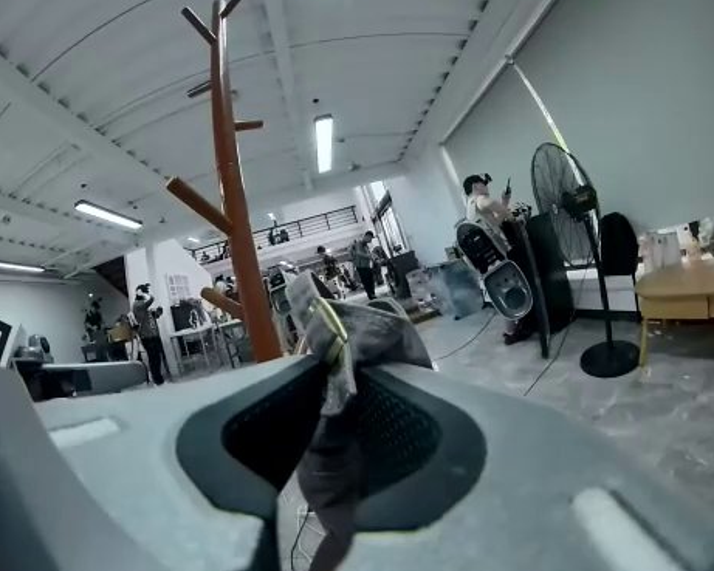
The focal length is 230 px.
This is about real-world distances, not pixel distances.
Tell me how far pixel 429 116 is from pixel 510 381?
320.8 cm

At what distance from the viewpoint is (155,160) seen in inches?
73.84

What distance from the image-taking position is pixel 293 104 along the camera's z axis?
178.0 cm

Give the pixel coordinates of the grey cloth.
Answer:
[341, 352]

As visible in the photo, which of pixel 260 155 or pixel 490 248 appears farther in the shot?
pixel 260 155

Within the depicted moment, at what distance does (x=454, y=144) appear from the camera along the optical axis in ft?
9.162

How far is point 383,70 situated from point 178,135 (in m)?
2.212

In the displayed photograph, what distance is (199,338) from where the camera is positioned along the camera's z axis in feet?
13.036

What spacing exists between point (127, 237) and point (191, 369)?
2932mm

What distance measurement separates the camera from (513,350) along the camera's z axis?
1.850 metres

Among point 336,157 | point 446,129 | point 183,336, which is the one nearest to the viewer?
point 446,129

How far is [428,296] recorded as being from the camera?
3.736 metres

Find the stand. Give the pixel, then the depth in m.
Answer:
(236, 223), 0.253 m

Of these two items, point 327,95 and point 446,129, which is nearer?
point 327,95

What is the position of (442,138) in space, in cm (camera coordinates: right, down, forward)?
(122.9, -199.7, 277.5)

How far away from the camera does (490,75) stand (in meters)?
1.629

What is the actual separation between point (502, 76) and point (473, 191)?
4.416ft

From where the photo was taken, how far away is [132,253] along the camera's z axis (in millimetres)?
3850

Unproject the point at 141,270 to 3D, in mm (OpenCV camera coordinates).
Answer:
(-4647, -154, 3944)
